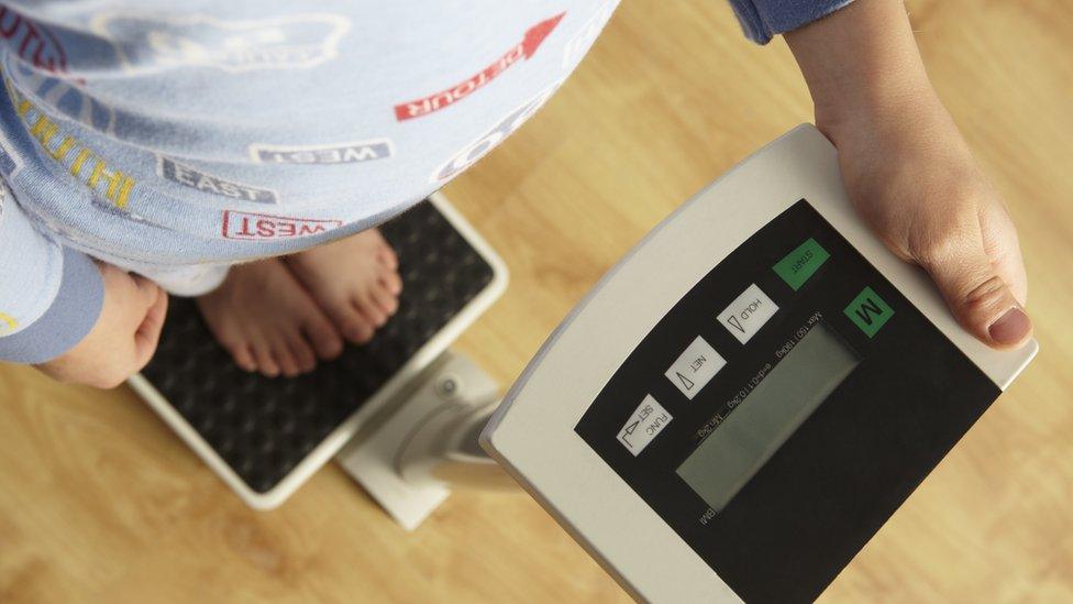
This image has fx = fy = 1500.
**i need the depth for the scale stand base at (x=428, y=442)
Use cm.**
112.8

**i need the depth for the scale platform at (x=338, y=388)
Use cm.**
120.8

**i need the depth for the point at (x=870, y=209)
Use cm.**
84.8

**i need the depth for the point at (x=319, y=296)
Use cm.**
122.4

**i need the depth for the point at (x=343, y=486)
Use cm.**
124.1

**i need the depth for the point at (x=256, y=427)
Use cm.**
118.7

